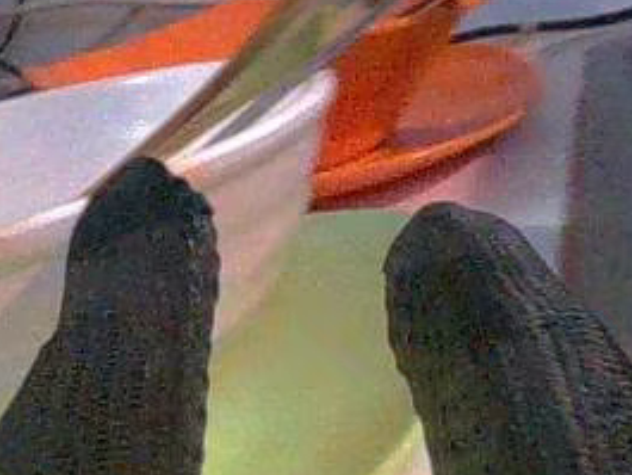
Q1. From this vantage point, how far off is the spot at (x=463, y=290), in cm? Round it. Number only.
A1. 9

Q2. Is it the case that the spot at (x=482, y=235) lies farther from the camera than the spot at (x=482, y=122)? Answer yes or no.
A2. No.

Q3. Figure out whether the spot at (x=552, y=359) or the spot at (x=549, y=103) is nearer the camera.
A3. spot at (x=552, y=359)

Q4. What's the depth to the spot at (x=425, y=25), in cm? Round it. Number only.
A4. 34

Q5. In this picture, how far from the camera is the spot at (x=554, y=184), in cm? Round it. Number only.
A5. 32

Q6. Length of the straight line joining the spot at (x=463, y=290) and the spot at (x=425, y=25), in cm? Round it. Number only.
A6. 27

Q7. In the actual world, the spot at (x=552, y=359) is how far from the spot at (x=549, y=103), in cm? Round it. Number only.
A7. 36

